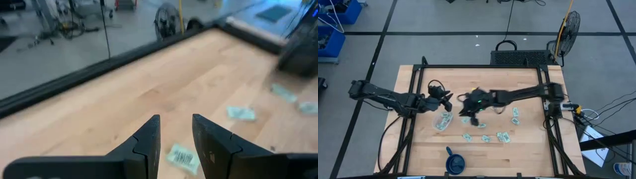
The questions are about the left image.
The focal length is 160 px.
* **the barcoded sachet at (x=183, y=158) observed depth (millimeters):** 277
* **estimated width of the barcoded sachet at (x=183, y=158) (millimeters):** 34
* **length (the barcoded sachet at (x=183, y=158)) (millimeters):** 54
